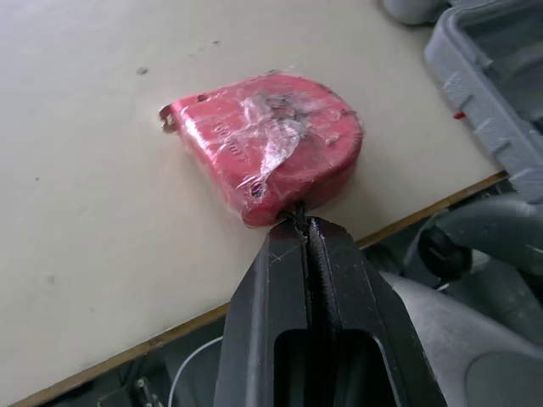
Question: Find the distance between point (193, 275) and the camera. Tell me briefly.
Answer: Somewhere near 0.110 m.

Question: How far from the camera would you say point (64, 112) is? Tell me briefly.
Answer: Approximately 0.130 m.

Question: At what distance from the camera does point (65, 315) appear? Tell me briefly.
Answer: I'd estimate 0.102 m.

